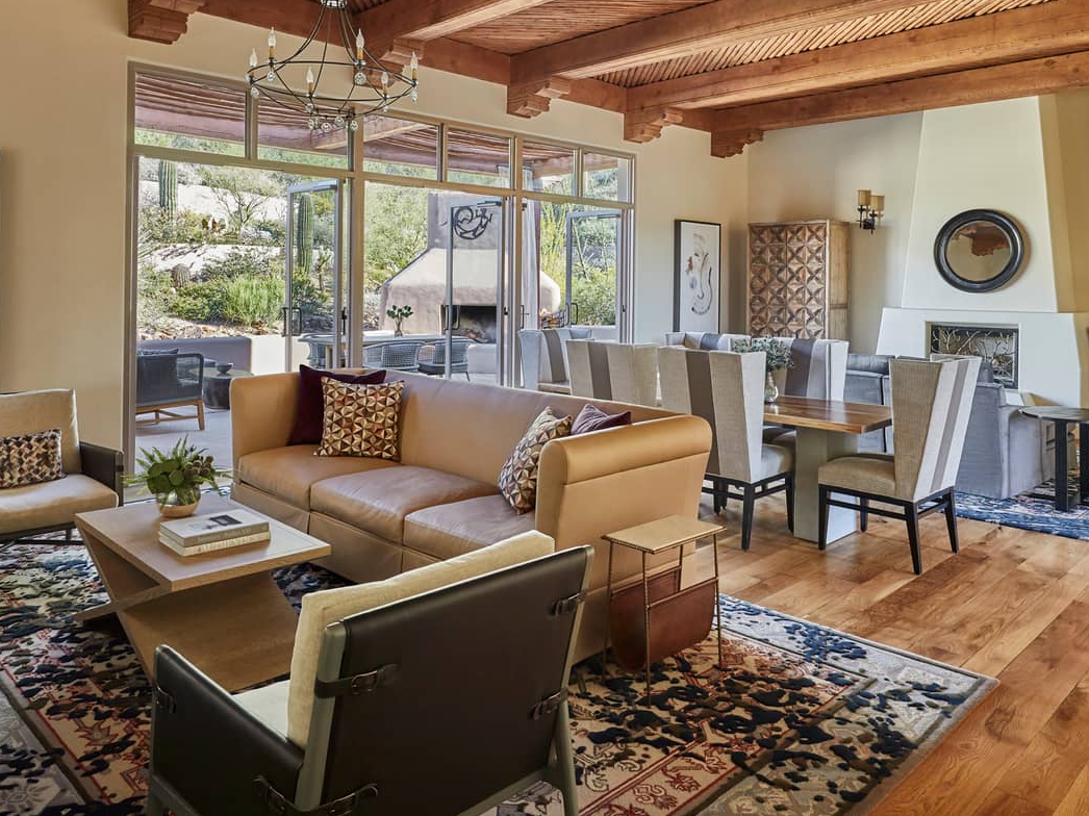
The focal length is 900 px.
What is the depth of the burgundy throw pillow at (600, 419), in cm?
336.9
